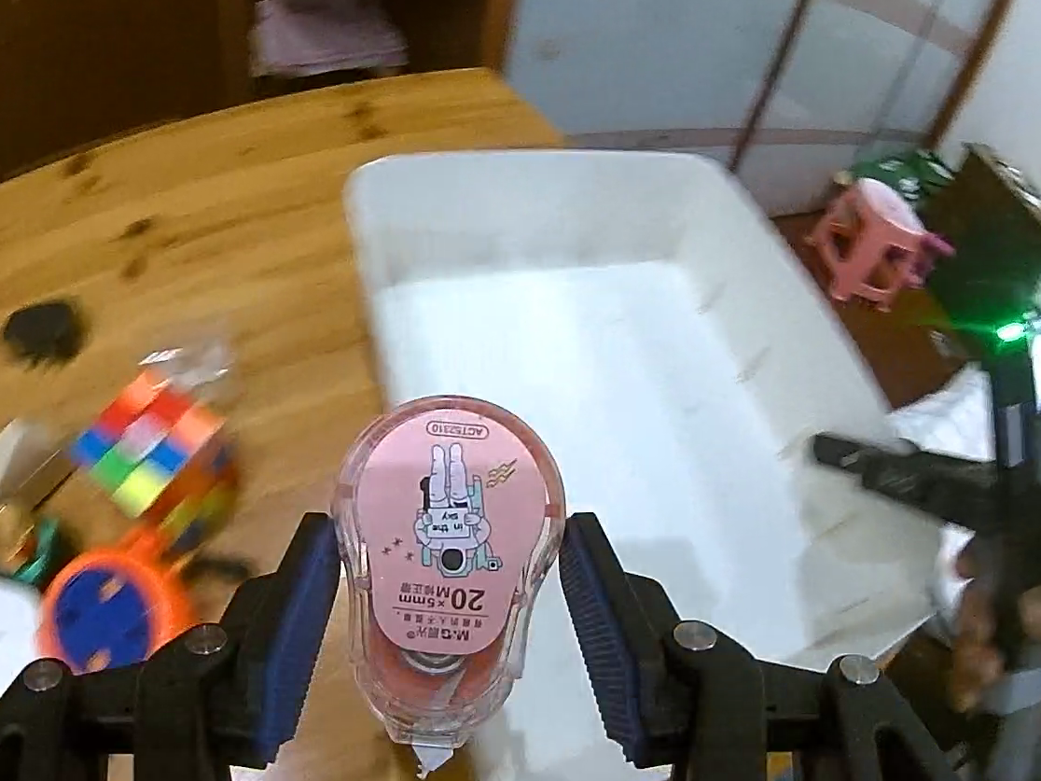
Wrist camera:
[request] From which side of the photo should a sideways-moving cover start so that the colour cube @ x=156, y=450 stays visible longer than the pink correction tape dispenser, left or right?
[reply] Right
[request] From the camera's view, does putting your hand on the left side of the colour cube @ x=156, y=450 and pushing move the colour cube @ x=156, y=450 toward the pink correction tape dispenser?
[reply] Yes
[request] First claim: the pink correction tape dispenser is closer to the camera than the colour cube @ x=156, y=450. Second claim: the colour cube @ x=156, y=450 is closer to the camera than the pink correction tape dispenser. Which should be rejected, the first claim or the second claim?
[reply] The second claim
[request] In the OpenGL convention, where the camera looks down the negative z axis, which object has the more negative z value, the pink correction tape dispenser or the colour cube @ x=156, y=450?
[reply] The colour cube
